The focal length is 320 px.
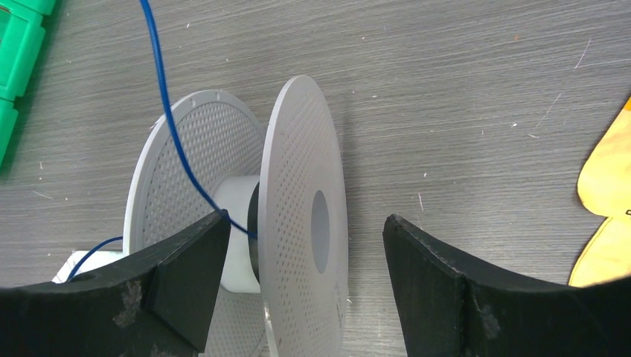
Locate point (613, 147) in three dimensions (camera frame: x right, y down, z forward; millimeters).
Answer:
(239, -28, 252)

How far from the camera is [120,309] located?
0.216ft

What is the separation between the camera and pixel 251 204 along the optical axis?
0.190 metres

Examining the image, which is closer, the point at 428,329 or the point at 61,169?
the point at 428,329

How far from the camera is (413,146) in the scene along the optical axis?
303 millimetres

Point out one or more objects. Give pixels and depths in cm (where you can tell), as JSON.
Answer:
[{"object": "spool", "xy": [298, 149], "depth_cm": 16.2}, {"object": "wire", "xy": [167, 111]}]

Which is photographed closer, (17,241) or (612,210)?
(612,210)

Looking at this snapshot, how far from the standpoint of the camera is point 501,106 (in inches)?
11.27

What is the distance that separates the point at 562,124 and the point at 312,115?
0.751 ft

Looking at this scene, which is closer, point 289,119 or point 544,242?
point 289,119

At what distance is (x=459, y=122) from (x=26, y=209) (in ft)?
1.770

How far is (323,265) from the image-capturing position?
195 mm

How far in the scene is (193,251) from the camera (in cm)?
10.6

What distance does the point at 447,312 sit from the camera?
0.267 feet

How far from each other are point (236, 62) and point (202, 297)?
30.9cm

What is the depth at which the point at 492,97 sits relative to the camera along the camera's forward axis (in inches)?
11.39

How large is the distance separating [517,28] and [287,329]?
1.057 feet

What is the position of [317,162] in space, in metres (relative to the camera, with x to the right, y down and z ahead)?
(0.003, -0.012, 0.190)
